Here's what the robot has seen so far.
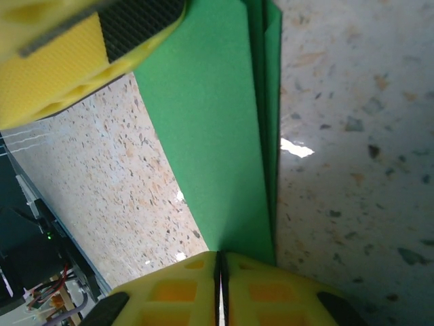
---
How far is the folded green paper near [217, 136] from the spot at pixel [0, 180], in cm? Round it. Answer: 71 centimetres.
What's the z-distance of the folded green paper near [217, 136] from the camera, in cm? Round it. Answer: 7 centimetres.
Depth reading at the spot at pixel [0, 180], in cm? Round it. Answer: 58 centimetres.
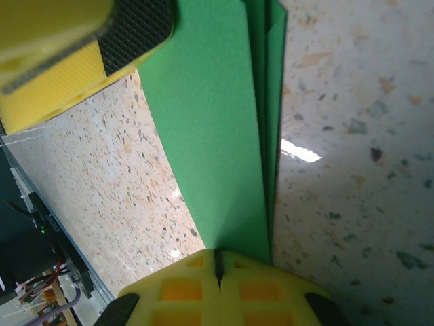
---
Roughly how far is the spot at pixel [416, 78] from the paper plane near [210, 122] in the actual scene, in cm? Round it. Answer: 4 centimetres.
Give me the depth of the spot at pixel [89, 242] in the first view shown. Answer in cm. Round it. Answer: 28 centimetres.
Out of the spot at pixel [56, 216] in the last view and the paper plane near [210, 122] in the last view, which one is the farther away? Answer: The spot at pixel [56, 216] in the last view.
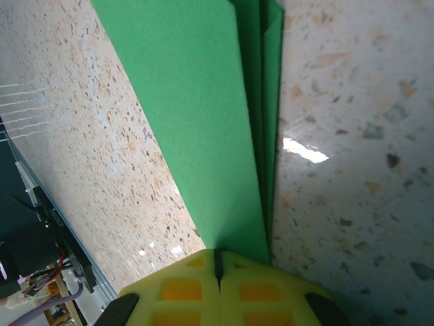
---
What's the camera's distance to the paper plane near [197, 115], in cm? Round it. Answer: 7 centimetres.
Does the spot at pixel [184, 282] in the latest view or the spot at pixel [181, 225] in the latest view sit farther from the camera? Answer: The spot at pixel [181, 225] in the latest view.
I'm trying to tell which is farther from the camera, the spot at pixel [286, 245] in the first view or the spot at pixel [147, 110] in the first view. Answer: The spot at pixel [147, 110] in the first view.
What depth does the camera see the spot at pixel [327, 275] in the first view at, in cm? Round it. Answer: 6 centimetres.
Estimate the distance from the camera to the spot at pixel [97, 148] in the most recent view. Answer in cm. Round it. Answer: 15 centimetres.
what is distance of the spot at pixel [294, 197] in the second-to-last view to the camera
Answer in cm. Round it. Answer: 6 centimetres.
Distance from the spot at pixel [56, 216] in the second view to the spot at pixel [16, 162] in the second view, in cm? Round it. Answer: 22 centimetres.
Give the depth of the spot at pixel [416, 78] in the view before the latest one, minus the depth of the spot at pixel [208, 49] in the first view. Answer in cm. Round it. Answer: -2 centimetres.
